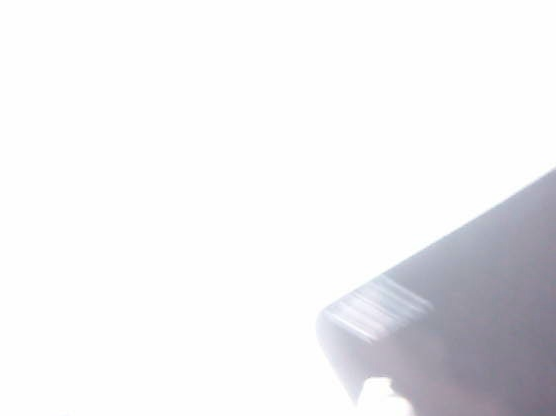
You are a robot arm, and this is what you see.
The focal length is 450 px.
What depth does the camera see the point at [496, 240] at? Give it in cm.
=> 19.7 cm
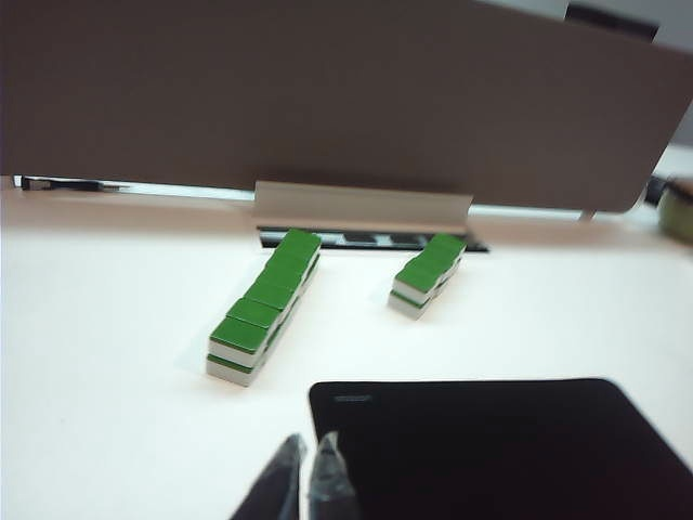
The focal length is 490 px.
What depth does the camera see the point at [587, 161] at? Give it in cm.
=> 89.7 cm
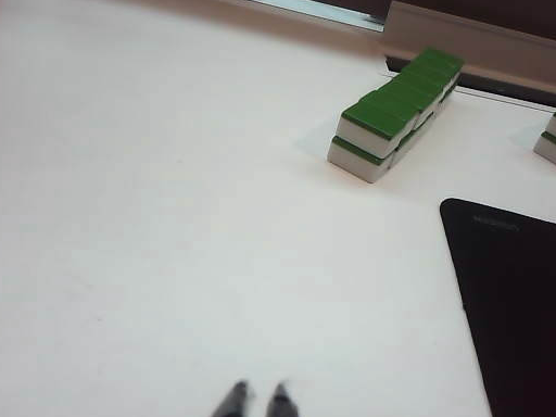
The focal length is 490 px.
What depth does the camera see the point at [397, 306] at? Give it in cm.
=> 28.4 cm
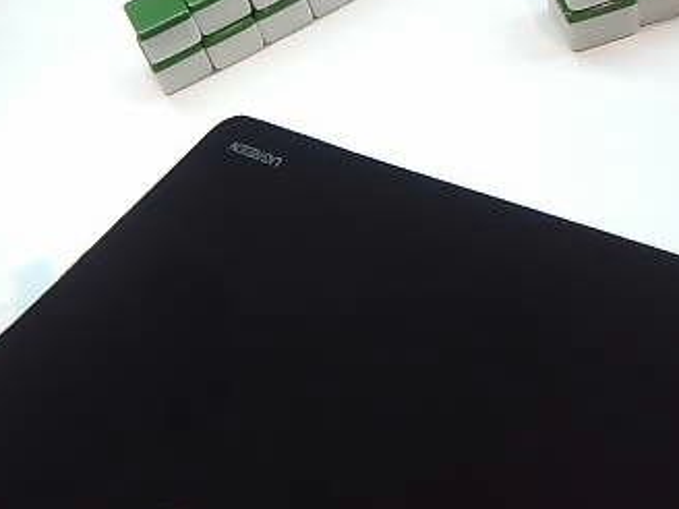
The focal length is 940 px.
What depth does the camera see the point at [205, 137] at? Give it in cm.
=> 49.6 cm
